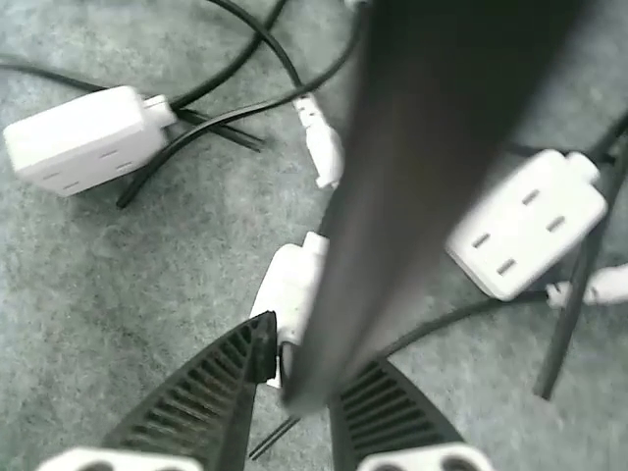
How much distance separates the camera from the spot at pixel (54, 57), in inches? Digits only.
7

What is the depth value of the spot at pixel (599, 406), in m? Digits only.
0.16

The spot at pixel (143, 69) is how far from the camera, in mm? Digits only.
172

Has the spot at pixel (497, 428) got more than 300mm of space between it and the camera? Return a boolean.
false

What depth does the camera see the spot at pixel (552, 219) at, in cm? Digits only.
15

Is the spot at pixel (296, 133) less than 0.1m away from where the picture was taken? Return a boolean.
false

